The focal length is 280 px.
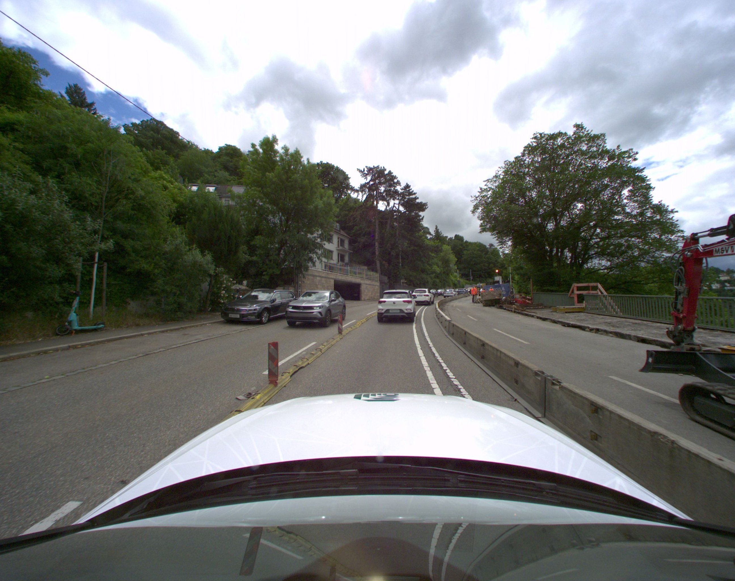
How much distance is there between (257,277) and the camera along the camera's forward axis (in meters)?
21.7

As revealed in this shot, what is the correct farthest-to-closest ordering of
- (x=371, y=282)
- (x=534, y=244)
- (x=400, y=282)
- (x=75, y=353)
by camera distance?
(x=400, y=282)
(x=371, y=282)
(x=534, y=244)
(x=75, y=353)

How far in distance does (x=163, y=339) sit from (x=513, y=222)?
83.0 ft

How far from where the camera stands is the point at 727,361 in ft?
12.0

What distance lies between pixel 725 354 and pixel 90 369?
1000 cm

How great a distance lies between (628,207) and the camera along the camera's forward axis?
70.2ft

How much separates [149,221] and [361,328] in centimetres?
1074

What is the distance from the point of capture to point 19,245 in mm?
5990

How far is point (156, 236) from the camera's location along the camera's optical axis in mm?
11444

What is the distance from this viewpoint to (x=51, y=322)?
748cm

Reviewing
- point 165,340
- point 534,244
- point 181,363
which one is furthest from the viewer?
point 534,244

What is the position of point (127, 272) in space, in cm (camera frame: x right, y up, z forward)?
(-884, 60, 992)

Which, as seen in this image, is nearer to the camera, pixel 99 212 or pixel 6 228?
pixel 6 228

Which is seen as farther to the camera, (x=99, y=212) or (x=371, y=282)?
(x=371, y=282)

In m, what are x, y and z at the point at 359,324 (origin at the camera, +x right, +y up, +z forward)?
(-0.55, -1.53, 12.12)

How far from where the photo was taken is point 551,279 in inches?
925

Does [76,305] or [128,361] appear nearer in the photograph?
[128,361]

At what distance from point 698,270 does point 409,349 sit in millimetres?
5669

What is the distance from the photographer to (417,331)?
1015 cm

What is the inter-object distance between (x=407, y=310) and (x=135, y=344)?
9311 millimetres

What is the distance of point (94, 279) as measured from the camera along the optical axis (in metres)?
9.07

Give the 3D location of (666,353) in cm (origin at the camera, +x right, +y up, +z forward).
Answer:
(412, -89, 385)

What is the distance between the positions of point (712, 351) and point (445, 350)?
4.29 m
